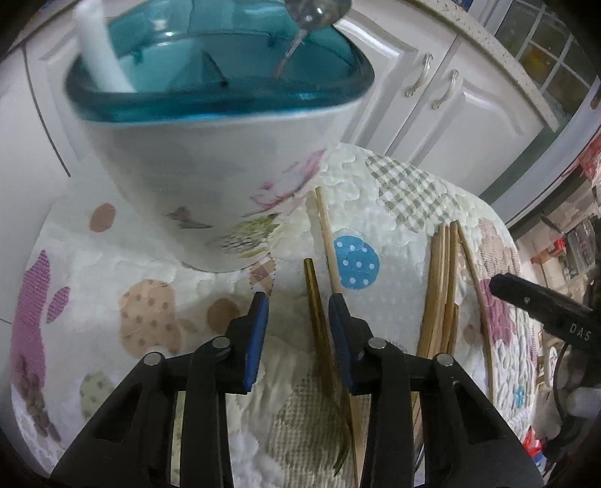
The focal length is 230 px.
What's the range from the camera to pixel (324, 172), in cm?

19.9

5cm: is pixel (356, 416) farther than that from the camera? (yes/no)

Yes.

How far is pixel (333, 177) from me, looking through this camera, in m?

0.199

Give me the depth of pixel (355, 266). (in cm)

16.1

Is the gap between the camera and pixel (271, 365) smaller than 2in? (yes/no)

No.

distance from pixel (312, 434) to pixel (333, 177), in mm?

198

